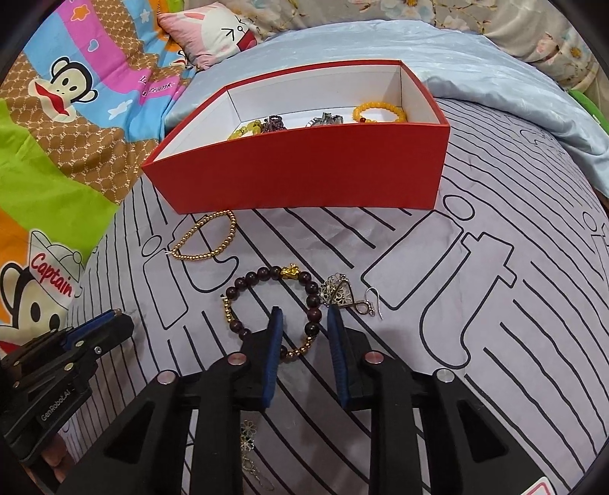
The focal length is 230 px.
**What's nearer the camera in this picture, the point at (273,127) or the point at (211,168)?**
the point at (211,168)

**Estimate how far from the lens the point at (436,110) is. In centimetres, please. A rough figure will do.**
11 cm

**Check: the point at (397,197) nearer than 27 cm to camera? True or false?**
true

**Looking at this photo, what's the depth of the point at (136,89) in centimetres? A rough figure will do.**
34 cm

**The point at (452,358) is how far from the camera in centimetres? A rough figure will do.**
10 cm

**What depth would a depth sensor at the camera report for the point at (228,243) in centimetres? A rough figure will do.**
17 cm

